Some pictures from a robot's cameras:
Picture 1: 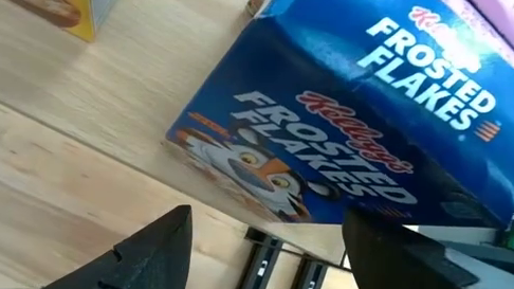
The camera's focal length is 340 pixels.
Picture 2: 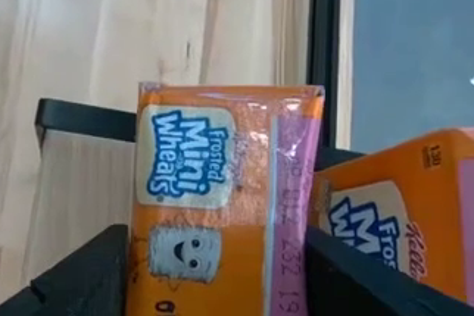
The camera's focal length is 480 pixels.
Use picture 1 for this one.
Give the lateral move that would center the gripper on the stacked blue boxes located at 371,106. The TCP must translate sideways to align with the stacked blue boxes located at 371,106, by 1.2 centimetres to the right.
